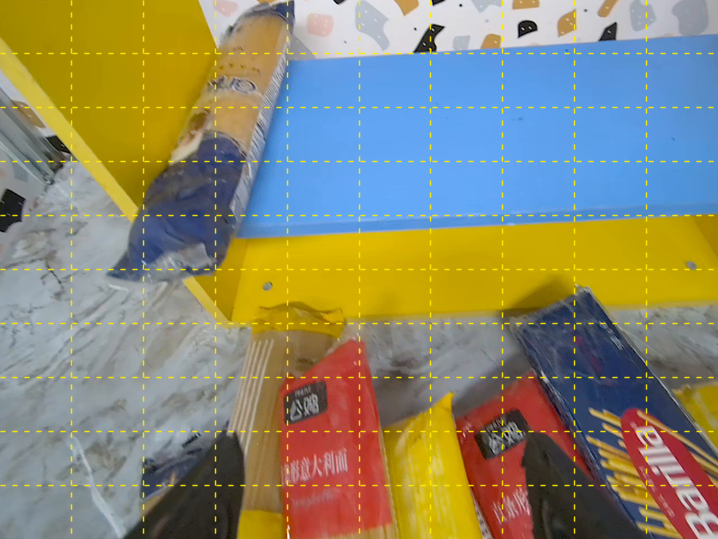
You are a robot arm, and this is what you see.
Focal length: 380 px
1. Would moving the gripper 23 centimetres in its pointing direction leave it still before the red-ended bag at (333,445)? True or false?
False
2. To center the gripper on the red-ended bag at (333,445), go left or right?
left
